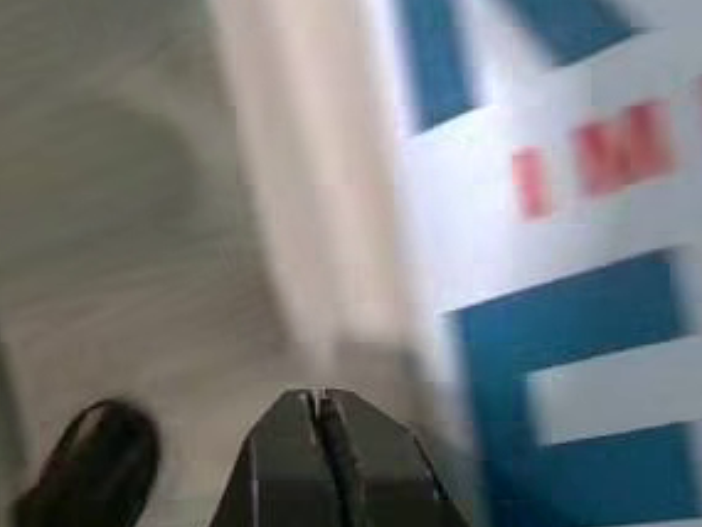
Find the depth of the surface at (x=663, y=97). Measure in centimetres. 9.2 centimetres
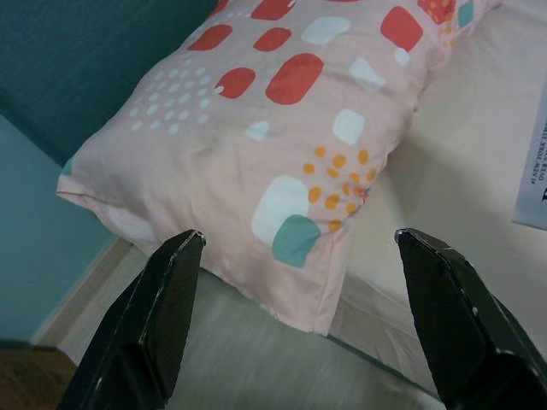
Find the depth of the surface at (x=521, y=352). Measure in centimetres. 6.4 centimetres
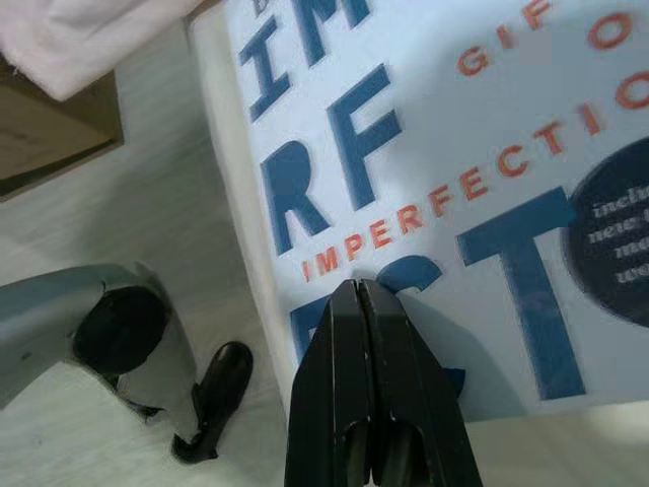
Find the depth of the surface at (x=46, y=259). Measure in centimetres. 80.5 centimetres
